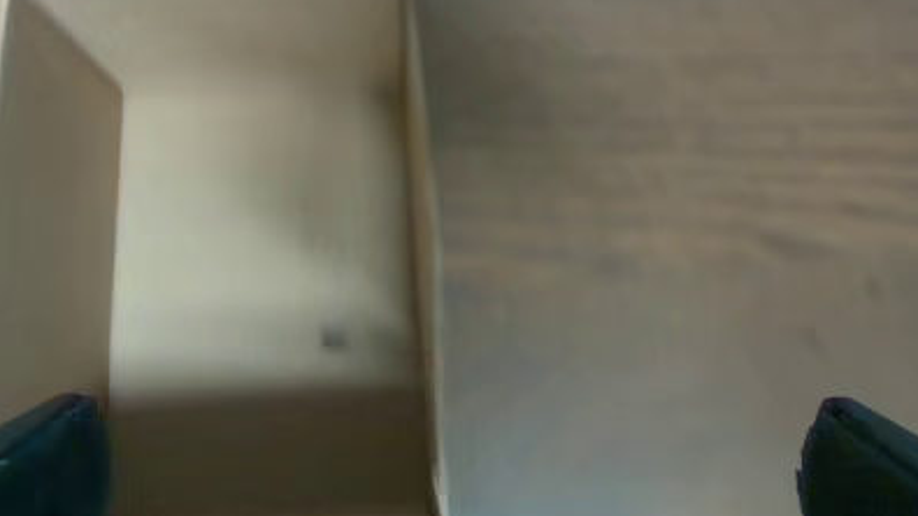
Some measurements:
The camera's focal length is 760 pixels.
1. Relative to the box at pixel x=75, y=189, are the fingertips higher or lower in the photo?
The fingertips are lower in the photo.
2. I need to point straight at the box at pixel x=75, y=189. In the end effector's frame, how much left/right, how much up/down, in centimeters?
The gripper should go 14.2 cm to the left and 6.0 cm down.
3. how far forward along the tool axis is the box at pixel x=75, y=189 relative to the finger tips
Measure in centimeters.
Approx. 18.3 cm.
